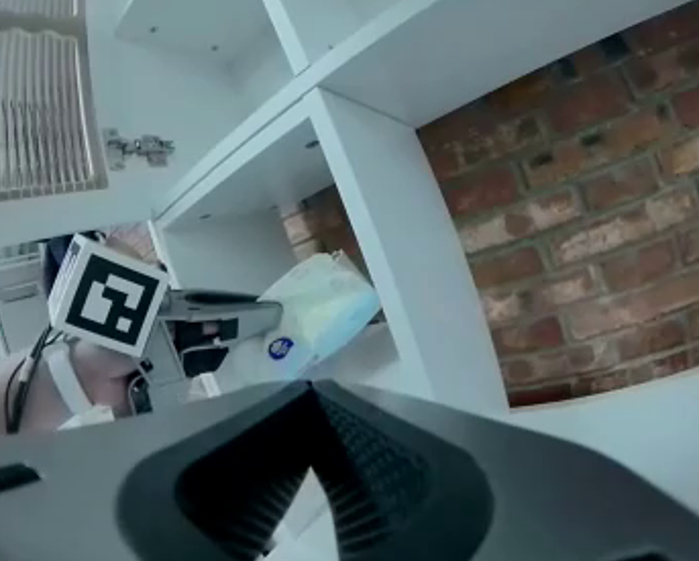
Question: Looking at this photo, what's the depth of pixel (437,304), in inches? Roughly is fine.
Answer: 10 in

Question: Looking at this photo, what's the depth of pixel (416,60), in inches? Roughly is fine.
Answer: 8 in

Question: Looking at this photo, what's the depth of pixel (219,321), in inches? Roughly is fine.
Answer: 10 in

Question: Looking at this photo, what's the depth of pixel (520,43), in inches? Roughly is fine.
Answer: 9 in

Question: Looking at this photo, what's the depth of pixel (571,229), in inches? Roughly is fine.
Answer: 15 in

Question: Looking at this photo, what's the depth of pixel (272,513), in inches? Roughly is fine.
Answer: 4 in

